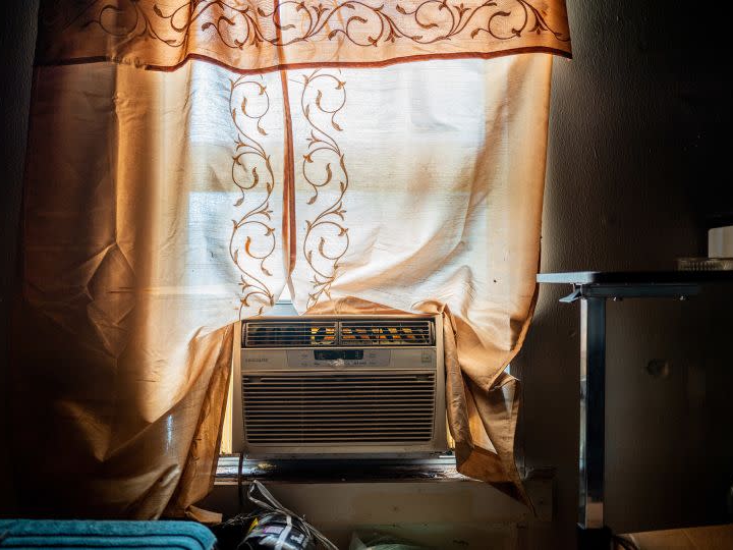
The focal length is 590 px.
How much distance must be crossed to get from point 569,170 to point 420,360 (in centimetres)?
60

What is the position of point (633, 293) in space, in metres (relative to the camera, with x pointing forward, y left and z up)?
(1.04, -0.46, -0.03)

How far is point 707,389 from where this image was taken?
154 centimetres

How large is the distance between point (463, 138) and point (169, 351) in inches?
33.2

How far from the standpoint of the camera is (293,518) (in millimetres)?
1311

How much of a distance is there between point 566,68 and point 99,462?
145cm

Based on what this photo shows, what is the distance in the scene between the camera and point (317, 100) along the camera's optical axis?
1370 mm

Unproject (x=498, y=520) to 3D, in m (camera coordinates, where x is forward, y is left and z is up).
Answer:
(1.44, -0.32, -0.59)

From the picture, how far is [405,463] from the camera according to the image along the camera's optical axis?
1.51 meters

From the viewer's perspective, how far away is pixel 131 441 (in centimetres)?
131

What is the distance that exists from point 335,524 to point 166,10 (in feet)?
4.15

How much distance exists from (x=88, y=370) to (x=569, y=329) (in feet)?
3.77

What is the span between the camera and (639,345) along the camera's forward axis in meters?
1.52

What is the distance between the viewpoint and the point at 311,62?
1.36 meters

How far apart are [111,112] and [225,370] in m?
0.64

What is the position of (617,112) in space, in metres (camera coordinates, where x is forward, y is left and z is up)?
(1.51, -0.63, 0.41)

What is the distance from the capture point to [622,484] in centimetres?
152

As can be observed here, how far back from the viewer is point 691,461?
1.54 m
